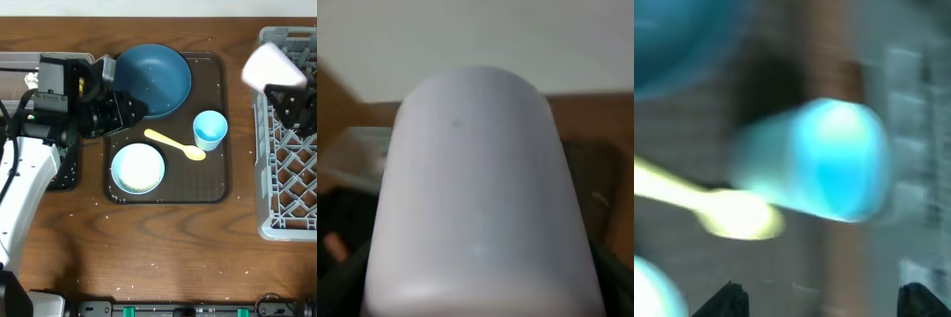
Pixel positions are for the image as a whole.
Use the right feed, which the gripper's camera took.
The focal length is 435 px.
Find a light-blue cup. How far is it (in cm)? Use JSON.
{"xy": [823, 159], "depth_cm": 31.7}
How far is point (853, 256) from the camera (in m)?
0.417
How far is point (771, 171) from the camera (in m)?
0.276
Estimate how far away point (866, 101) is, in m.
0.404
